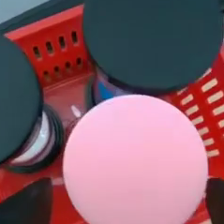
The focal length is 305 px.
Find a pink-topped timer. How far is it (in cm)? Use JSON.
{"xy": [136, 164], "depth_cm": 9.0}
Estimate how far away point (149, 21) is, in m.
0.096
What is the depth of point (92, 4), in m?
0.096
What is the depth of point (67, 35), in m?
0.152
